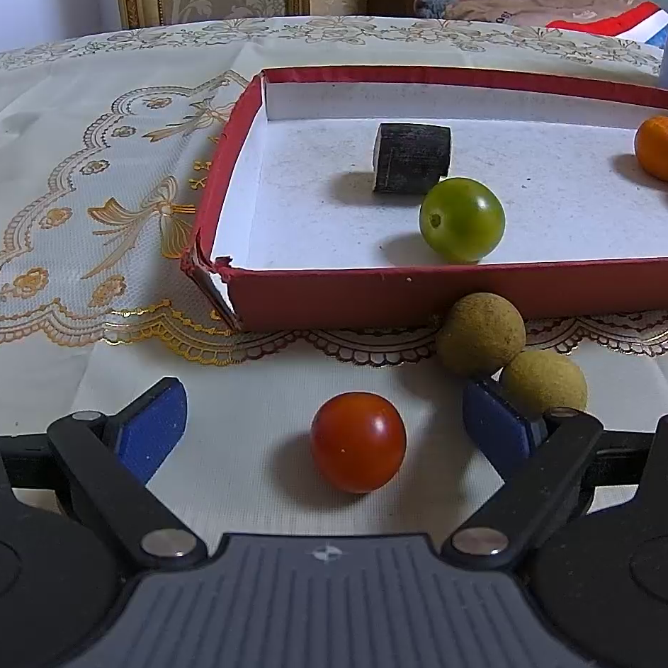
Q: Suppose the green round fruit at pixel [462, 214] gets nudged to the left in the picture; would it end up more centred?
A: yes
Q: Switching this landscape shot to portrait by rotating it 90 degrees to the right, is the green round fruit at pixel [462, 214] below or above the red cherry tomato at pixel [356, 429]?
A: below
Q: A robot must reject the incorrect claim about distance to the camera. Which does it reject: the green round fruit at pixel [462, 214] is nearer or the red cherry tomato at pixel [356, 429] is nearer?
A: the green round fruit is nearer
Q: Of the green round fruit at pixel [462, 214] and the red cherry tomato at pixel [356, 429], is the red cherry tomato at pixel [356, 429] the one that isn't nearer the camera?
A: no
